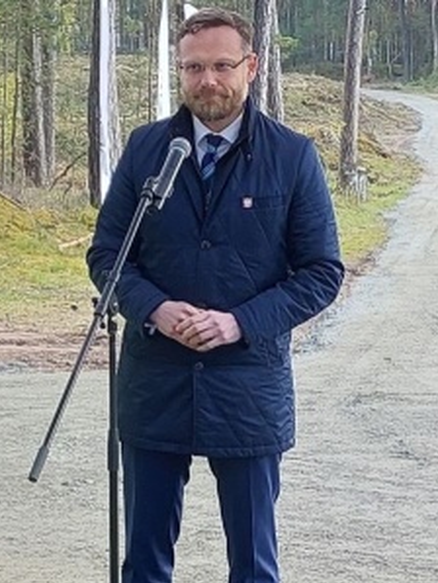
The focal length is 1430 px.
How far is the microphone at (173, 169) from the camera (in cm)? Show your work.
Opposite edges: (184, 138), (154, 207)
True size across the line of sight ≈ 16.4 cm
Size in the image = √((184 - 154)² + (207 - 138)²) = 75 px
Depth = focal length · true size / size in the image = 1430 · 16.4 / 75 = 312.7 cm
